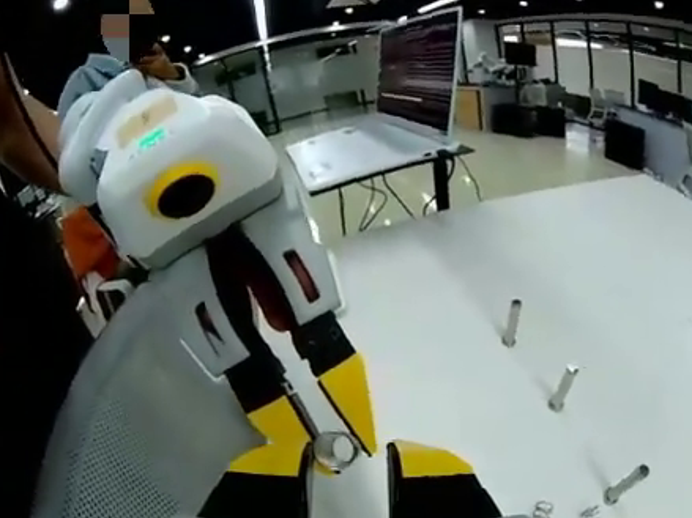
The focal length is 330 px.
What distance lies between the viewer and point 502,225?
55.9 centimetres

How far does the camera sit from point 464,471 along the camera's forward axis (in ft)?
0.246

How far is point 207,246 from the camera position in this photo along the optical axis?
14.8cm

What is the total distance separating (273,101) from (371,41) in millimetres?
2084

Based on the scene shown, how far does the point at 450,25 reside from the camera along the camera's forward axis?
1.371 ft

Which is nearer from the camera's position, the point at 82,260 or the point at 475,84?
the point at 82,260

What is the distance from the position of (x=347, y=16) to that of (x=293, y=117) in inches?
87.00

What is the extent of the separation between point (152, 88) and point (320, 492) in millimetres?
303

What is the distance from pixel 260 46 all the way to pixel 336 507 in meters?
6.413

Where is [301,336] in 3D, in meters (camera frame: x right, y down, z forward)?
(-0.019, 0.033, 0.139)

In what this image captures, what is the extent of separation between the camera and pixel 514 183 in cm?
273.0

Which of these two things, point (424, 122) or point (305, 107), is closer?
point (424, 122)

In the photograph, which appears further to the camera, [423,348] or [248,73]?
[248,73]

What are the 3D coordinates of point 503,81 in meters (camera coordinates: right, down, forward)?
(2.474, -2.922, 4.366)

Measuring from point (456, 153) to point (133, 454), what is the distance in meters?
0.567

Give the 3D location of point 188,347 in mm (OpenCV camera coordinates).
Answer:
(-72, 39, 136)

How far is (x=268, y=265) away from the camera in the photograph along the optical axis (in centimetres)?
14.8

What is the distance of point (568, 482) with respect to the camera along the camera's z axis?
0.607 feet

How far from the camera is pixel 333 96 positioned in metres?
5.522

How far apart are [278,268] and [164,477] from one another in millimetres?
218

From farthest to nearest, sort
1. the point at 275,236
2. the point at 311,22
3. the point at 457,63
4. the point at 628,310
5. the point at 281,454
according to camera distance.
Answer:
the point at 311,22 → the point at 457,63 → the point at 628,310 → the point at 275,236 → the point at 281,454

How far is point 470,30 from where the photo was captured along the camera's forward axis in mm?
4568

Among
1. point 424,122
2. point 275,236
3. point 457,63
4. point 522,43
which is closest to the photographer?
point 275,236
